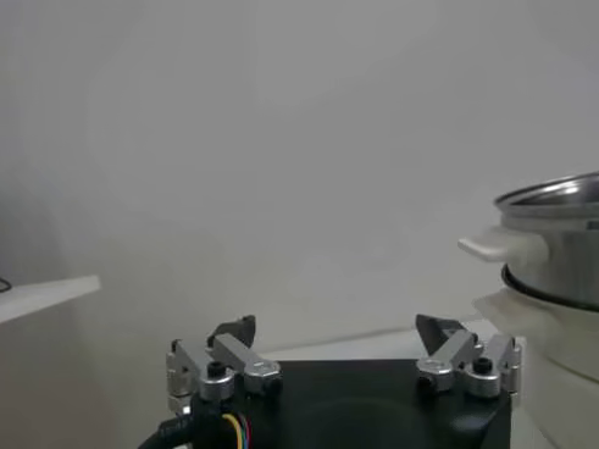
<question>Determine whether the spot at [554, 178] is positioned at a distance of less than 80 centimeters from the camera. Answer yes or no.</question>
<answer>yes</answer>
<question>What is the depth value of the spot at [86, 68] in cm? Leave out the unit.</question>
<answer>72.2</answer>
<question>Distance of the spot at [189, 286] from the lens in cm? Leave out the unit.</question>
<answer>74.0</answer>
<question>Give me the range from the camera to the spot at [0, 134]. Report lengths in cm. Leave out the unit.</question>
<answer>76.3</answer>
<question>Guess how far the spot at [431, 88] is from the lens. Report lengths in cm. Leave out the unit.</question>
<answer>63.2</answer>
